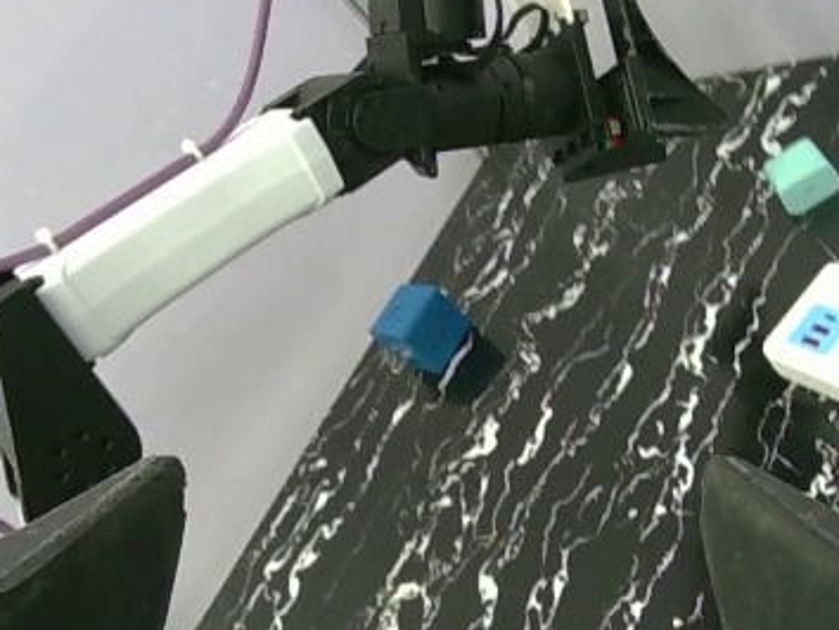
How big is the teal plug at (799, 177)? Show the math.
Physical size ≈ 4.3 cm
Edges: (777, 192), (828, 158)
Size in pixels = √((828 - 777)² + (192 - 158)²) = 61 px
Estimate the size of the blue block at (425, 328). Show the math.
Physical size ≈ 7.5 cm
Edges: (390, 303), (456, 350)
Size in pixels = √((456 - 390)² + (350 - 303)²) = 81 px
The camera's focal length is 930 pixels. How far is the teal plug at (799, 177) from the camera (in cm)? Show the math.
Distance from the camera = focal length × physical size / size in pixels = 930 × 4.3 / 61 = 65.6 cm
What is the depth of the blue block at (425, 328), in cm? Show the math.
Distance from the camera = focal length × physical size / size in pixels = 930 × 7.5 / 81 = 86.1 cm
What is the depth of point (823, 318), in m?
0.588
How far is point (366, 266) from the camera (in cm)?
104.0
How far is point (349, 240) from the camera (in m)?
1.025
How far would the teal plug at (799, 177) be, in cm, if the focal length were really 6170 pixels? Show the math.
Distance from the camera = focal length × physical size / size in pixels = 6170 × 4.3 / 61 = 434.9 cm
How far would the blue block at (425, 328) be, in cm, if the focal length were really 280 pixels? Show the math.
Distance from the camera = focal length × physical size / size in pixels = 280 × 7.5 / 81 = 25.9 cm
